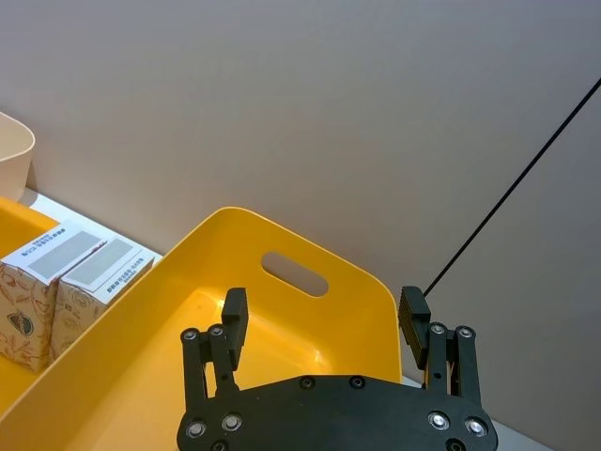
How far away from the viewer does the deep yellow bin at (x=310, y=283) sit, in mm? approx. 417 mm
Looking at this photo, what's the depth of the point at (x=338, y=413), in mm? approx. 110 mm
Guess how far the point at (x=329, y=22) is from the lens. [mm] approx. 311 mm
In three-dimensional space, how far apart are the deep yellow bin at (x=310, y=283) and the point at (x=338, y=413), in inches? approx. 12.1 in
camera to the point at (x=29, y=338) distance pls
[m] approx. 0.261 m
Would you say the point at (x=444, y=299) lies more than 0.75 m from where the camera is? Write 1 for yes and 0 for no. 0
